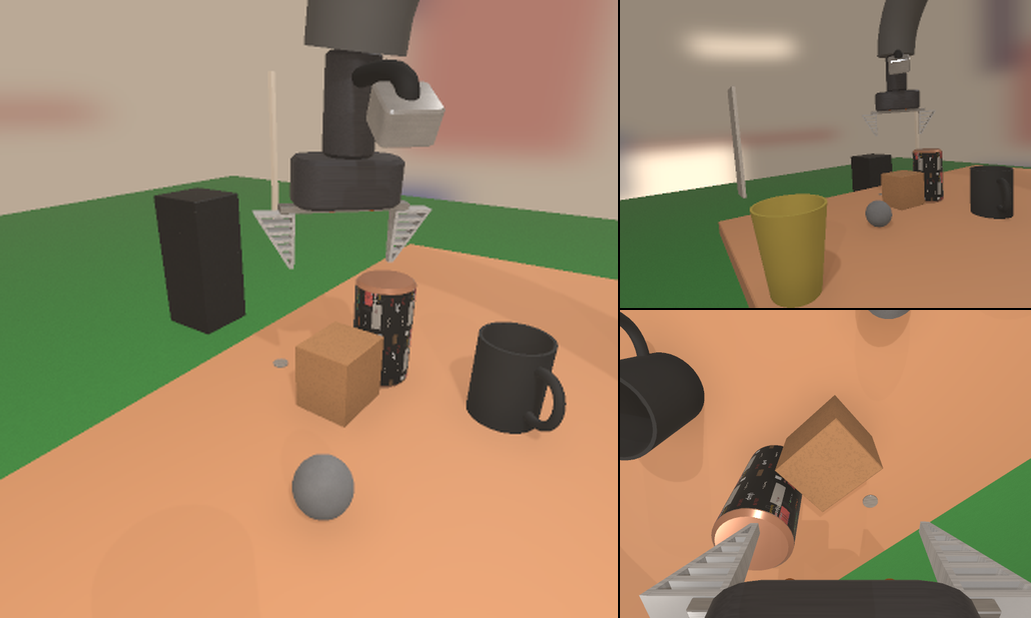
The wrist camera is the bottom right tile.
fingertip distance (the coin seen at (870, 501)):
8 inches
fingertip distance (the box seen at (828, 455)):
3 inches
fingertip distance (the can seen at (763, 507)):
3 inches
